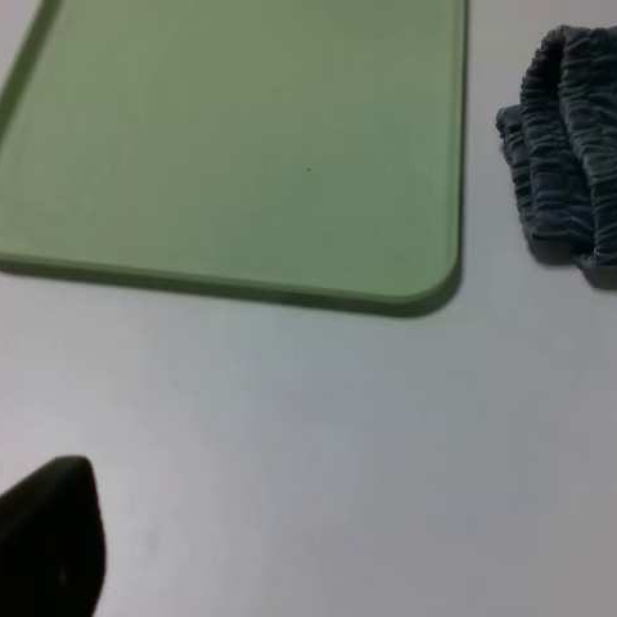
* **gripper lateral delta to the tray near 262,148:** Left: 6 cm.
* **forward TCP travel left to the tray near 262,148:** 33 cm.
